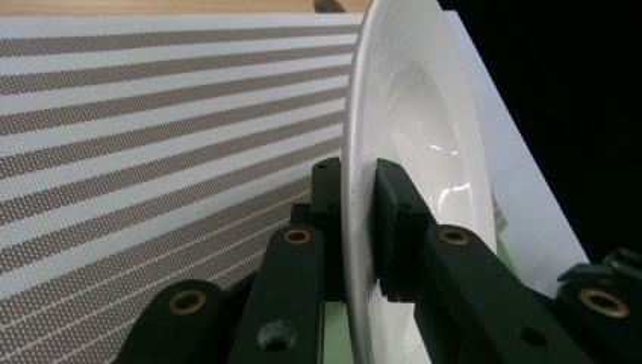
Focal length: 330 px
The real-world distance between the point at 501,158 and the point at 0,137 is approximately 49.9 centimetres.
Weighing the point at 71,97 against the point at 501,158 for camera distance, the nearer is the point at 71,97.
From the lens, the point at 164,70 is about 22.9 centimetres away.
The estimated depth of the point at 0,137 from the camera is 17.1 centimetres.
